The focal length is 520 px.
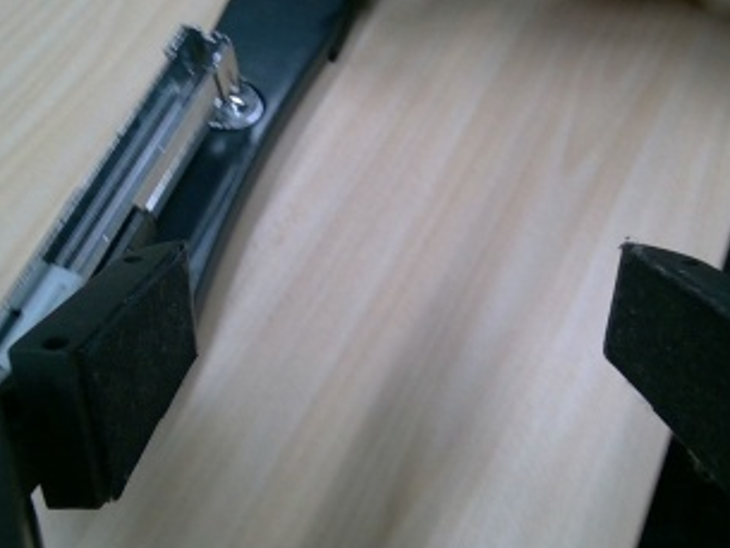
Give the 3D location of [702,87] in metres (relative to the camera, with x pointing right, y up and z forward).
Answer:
(0.144, 0.080, 0.218)

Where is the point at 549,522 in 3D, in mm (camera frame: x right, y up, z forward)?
(56, -76, 157)

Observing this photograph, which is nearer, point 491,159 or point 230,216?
point 230,216

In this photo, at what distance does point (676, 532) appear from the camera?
174mm

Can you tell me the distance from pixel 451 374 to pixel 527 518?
48 millimetres

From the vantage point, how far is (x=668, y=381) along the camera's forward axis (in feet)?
0.281

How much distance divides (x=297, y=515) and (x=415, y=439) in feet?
0.139

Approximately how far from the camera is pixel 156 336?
8.5 cm

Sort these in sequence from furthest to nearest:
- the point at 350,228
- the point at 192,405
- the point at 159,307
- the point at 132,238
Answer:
the point at 350,228, the point at 192,405, the point at 132,238, the point at 159,307

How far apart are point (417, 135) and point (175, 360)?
0.475 feet

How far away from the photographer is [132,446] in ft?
0.251

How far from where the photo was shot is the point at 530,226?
0.193m

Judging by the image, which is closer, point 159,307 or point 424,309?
point 159,307

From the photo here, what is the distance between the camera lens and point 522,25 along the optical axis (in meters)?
0.229

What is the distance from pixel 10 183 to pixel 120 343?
162mm

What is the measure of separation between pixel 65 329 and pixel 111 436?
0.052ft

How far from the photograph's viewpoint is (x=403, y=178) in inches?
7.84

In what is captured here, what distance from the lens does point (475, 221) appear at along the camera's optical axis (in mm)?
193

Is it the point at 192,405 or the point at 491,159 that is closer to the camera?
the point at 192,405

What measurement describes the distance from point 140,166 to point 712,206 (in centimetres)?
20.4

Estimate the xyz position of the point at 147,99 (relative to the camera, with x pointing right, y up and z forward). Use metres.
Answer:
(-0.066, 0.053, 0.157)

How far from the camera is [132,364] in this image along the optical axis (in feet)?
0.253

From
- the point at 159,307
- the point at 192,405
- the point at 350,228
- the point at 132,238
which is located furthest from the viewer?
the point at 350,228
